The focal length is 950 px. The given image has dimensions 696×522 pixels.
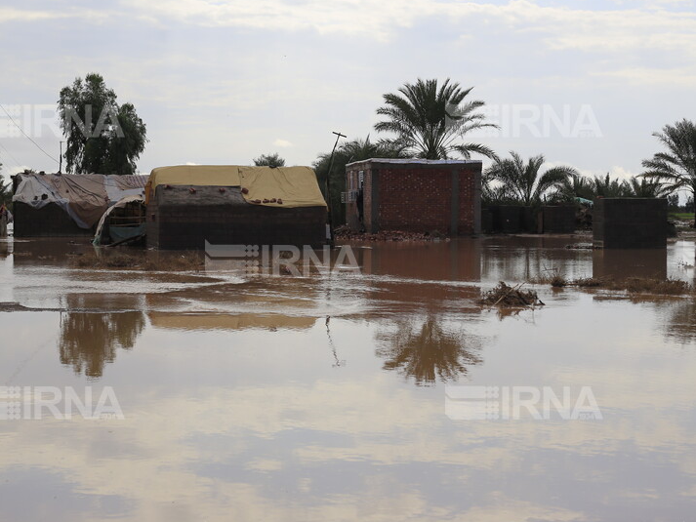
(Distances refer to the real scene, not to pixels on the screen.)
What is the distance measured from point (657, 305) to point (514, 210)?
30541 millimetres

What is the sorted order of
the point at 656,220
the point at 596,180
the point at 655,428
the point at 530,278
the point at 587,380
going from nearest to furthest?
1. the point at 655,428
2. the point at 587,380
3. the point at 530,278
4. the point at 656,220
5. the point at 596,180

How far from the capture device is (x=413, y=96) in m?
42.5

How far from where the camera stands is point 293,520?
15.0 ft

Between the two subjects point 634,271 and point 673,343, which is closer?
point 673,343

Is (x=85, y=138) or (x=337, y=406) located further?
(x=85, y=138)

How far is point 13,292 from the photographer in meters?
15.0

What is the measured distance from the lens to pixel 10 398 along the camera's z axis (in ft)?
23.2

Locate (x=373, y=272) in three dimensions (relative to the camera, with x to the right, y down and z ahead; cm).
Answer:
(52, 24, 1963)

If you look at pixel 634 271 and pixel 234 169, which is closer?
pixel 634 271

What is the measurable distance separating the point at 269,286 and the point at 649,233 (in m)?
16.5

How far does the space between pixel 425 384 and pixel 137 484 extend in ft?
10.5

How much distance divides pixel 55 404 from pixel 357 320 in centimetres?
538

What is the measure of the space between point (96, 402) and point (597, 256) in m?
20.9

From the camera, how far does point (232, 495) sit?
4.91m

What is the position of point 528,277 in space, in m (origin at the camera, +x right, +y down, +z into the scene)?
(3.54, 0.32, 18.65)

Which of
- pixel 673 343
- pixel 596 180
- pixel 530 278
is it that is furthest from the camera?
pixel 596 180

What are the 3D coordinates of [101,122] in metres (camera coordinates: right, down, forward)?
(-14.83, -8.32, 57.20)

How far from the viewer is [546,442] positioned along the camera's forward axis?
5921 millimetres

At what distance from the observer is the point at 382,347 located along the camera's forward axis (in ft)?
31.6

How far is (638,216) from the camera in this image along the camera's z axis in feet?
94.6

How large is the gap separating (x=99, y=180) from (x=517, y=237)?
58.5 feet

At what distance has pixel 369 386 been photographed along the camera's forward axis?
765 cm
